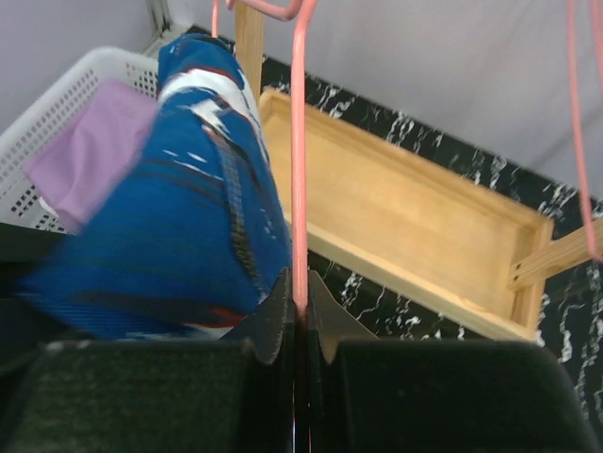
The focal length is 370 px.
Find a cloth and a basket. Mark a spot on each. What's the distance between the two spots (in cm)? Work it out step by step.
Cloth: at (78, 169), depth ≈ 53.2 cm
Basket: at (51, 112), depth ≈ 54.7 cm
Difference across the image ≈ 10.1 cm
Depth difference = 54.7 - 53.2 = 1.5 cm
Distance = √(difference across the image² + depth difference²) = √(10.1² + 1.5²) = 10.2 cm
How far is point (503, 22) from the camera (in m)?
0.557
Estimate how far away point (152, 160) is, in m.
0.132
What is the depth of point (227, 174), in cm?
15.7
